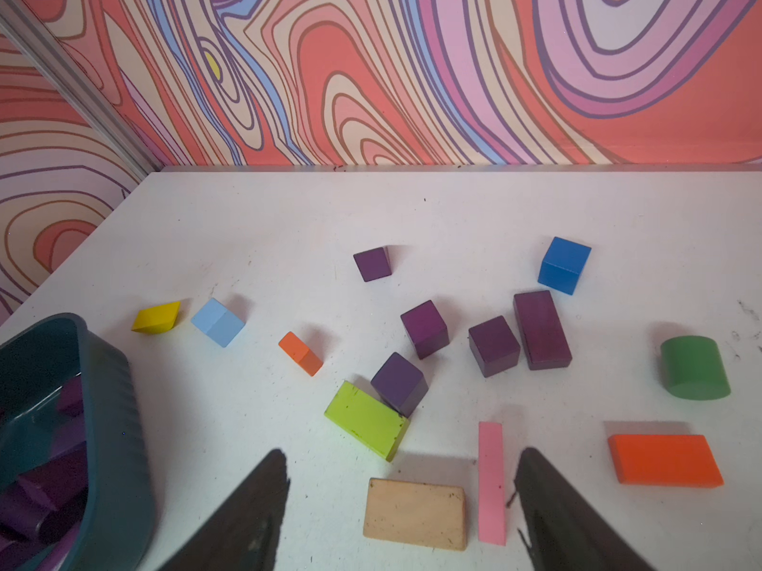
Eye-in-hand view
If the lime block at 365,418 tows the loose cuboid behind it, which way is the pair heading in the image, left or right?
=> left
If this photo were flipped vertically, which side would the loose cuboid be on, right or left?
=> right
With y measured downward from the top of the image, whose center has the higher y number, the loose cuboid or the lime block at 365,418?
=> the lime block
